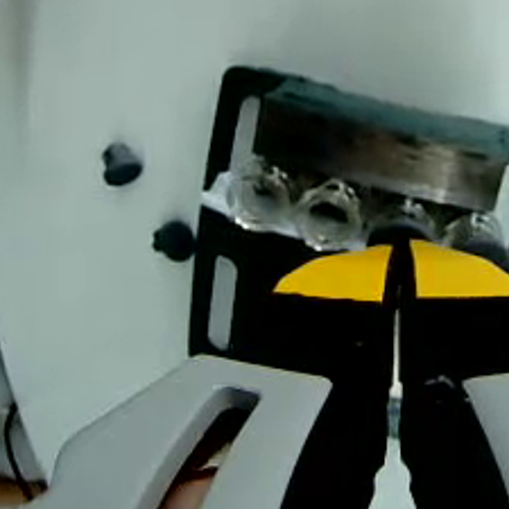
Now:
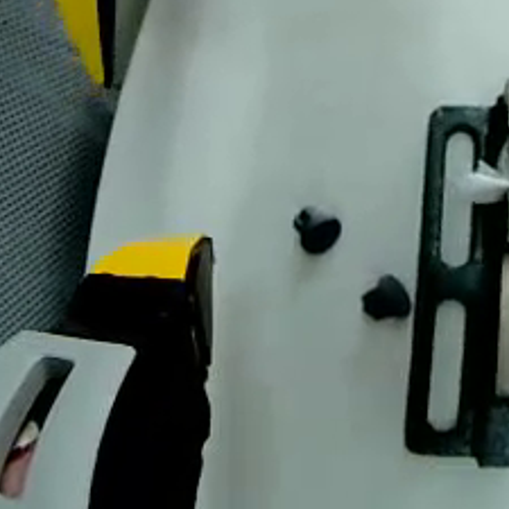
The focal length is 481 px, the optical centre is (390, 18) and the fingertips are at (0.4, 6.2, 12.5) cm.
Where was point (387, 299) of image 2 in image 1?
[167, 246]
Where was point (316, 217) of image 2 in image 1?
[118, 158]
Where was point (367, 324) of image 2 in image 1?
[158, 257]
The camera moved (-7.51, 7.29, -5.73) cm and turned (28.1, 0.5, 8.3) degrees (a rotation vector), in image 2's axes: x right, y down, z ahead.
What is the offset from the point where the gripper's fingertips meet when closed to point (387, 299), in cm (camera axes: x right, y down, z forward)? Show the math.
In image 1: (167, 246)
Lens distortion: too large to triangulate
Depth by eye ≈ 16.2 cm
Right of the camera ≈ -0.1 cm
Down from the camera ≈ 10.8 cm
Offset = (right, down, depth) - fingertips = (-0.1, 10.8, 16.2) - (0.4, 6.2, 12.5) = (-0.5, 4.6, 3.7) cm
Is that point where the fingertips would close? no
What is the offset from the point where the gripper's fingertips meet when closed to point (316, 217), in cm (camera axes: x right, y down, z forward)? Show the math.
In image 1: (118, 158)
Lens distortion: too large to triangulate
Depth by eye ≈ 18.0 cm
Right of the camera ≈ -3.0 cm
Down from the camera ≈ 8.0 cm
Offset = (right, down, depth) - fingertips = (-3.0, 8.0, 18.0) - (0.4, 6.2, 12.5) = (-3.4, 1.8, 5.5) cm
Is that point where the fingertips would close? no
